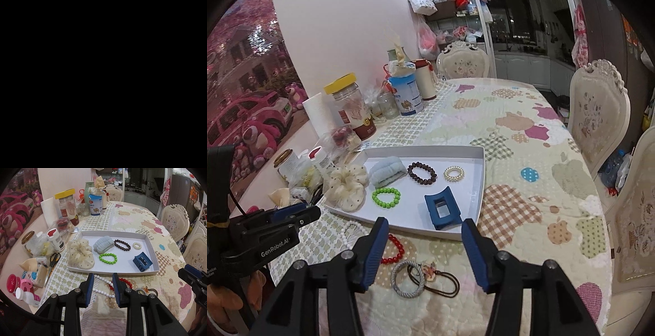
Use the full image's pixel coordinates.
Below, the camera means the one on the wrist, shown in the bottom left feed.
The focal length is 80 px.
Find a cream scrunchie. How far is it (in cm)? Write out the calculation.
Pixel: (80, 254)
Opposite edges: (67, 257), (92, 252)
Size in the image = √((92 − 67)² + (257 − 252)²) = 25 px
True size ≈ 9.4 cm
Distance = focal length × true size / size in the image = 80 × 9.4 / 25 = 30.1 cm
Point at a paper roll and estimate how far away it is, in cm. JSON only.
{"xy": [48, 212], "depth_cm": 31.9}
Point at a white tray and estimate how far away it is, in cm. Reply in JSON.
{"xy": [152, 250], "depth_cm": 30.0}
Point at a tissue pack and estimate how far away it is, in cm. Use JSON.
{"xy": [39, 275], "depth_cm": 22.5}
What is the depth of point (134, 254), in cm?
32.2
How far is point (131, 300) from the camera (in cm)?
6.2
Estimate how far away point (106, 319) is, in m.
0.178
